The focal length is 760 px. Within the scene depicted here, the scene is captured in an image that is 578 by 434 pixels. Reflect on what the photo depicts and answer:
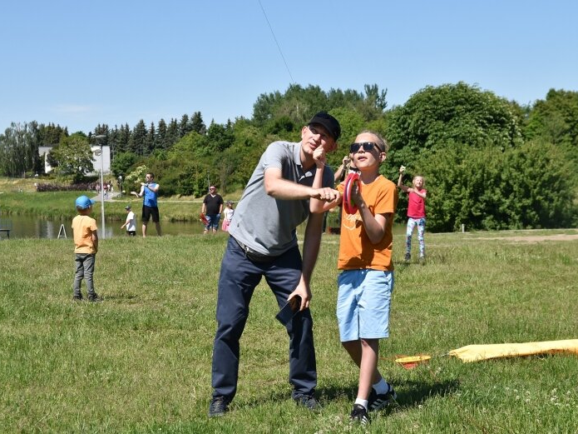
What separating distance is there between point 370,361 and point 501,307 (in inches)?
228

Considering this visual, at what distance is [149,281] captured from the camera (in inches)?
527

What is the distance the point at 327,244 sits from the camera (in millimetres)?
21074

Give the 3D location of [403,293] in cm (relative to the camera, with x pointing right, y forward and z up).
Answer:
(179, 1193, -120)

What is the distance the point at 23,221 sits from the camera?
189 ft

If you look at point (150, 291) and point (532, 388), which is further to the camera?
point (150, 291)

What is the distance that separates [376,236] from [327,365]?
2.41 m

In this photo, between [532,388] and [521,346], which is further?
[521,346]

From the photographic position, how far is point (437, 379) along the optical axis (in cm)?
634

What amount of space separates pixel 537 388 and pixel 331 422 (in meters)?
1.87

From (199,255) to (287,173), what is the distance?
12.2 metres

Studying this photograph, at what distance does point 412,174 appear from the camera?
2190 inches

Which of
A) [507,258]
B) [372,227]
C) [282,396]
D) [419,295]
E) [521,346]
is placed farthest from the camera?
[507,258]

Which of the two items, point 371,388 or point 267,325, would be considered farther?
point 267,325

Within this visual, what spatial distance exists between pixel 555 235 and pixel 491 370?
23.3 meters

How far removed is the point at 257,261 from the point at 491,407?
1.92 metres

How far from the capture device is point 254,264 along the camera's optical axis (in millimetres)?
5623

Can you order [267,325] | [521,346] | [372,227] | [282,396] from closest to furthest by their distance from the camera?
[372,227] → [282,396] → [521,346] → [267,325]

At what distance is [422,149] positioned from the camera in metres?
57.7

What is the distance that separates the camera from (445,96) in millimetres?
57713

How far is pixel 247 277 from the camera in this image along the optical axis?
18.4ft

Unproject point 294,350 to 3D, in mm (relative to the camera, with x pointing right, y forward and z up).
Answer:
(43, 5676, -991)

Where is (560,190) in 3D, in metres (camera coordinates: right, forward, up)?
(15.83, 44.69, 1.55)
